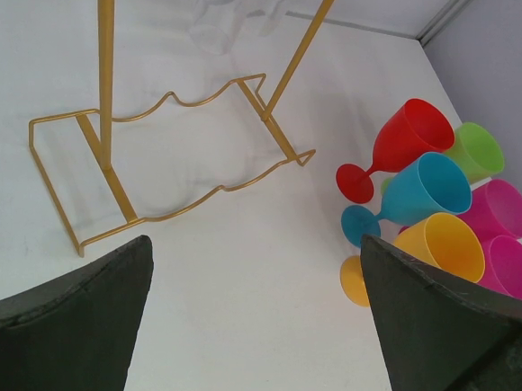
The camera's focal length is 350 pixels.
how far left or right do the fingers have to go to be in line with the yellow cup @ (443, 241)
Tell me briefly. -> 22 cm right.
How far past the fingertips, in the pointing direction, is the yellow cup @ (443, 241)? Answer in a sentence. -> The yellow cup @ (443, 241) is 15 cm ahead.
